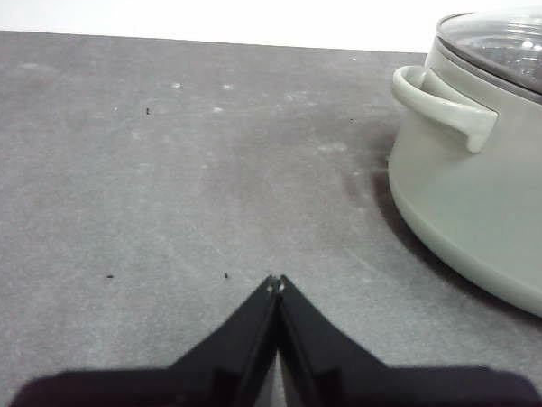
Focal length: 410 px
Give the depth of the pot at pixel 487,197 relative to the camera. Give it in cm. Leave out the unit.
23.1
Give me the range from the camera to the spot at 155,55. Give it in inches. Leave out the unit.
23.9
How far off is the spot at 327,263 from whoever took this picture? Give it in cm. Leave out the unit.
28.6
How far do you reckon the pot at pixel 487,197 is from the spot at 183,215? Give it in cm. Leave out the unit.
20.7
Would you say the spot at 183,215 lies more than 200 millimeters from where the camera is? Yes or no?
Yes.
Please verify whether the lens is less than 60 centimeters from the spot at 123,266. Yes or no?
Yes.
